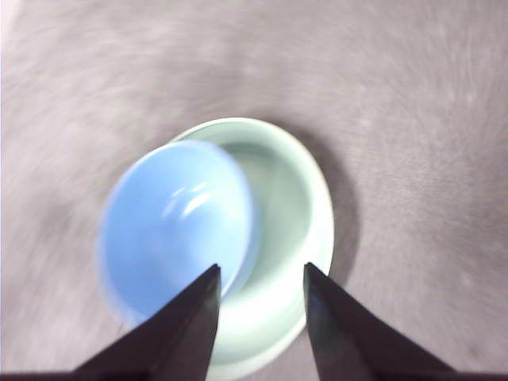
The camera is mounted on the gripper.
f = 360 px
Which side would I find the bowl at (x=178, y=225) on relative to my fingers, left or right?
Left

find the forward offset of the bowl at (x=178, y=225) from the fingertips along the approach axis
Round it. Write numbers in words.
Seventeen centimetres

